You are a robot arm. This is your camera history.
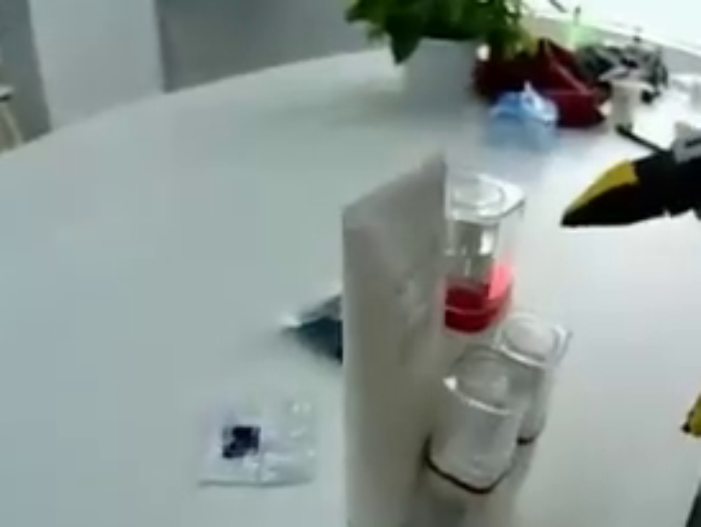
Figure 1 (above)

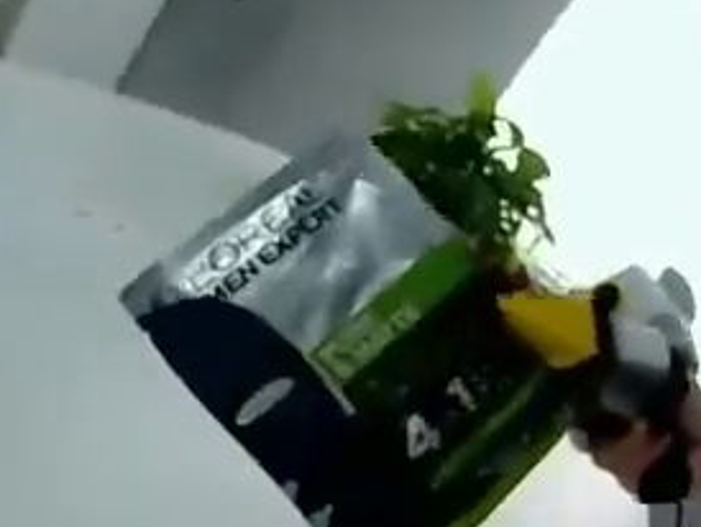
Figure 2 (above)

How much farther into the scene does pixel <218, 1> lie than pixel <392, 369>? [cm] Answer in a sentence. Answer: Relative to the camera, pixel <218, 1> is deeper than pixel <392, 369> by 266.7 cm.
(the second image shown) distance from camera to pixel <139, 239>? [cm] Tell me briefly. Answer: From the lens, pixel <139, 239> is about 45.8 cm away.
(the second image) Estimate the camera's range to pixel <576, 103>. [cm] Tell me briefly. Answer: The picture puts pixel <576, 103> at a depth of 224.5 cm.
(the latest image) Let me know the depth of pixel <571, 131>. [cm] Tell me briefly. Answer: The camera depth at pixel <571, 131> is 224.8 cm.
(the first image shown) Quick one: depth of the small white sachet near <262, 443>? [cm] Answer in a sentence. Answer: From the lens, the small white sachet near <262, 443> is about 29.9 cm away.
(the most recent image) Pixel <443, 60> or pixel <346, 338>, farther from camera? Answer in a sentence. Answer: Of pixel <443, 60> and pixel <346, 338>, the more remote from the camera is pixel <443, 60>.
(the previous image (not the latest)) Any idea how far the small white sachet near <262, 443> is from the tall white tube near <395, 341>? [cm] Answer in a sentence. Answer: Measured in 3D, the distance from the small white sachet near <262, 443> to the tall white tube near <395, 341> is 17.8 cm.
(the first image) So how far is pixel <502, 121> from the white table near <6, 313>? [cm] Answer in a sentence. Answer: The straight-line distance between pixel <502, 121> and the white table near <6, 313> is 70.8 cm.
